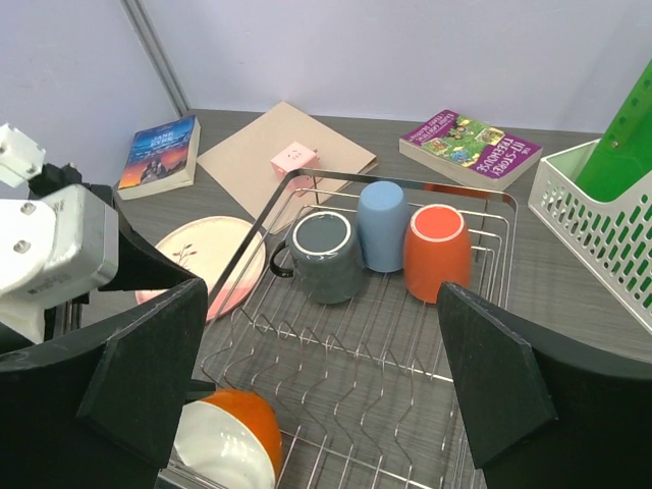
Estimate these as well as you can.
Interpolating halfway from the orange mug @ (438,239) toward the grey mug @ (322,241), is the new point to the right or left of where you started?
left

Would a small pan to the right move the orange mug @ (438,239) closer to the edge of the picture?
no

